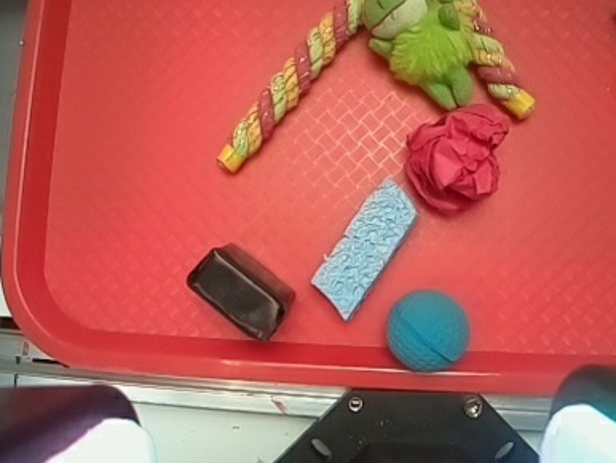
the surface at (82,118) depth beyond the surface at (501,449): 5.3 centimeters
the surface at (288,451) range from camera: 26.3 centimeters
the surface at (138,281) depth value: 29.0 centimeters
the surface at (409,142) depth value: 26.5 centimeters
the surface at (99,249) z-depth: 29.4 centimeters
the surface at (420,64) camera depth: 25.7 centimeters
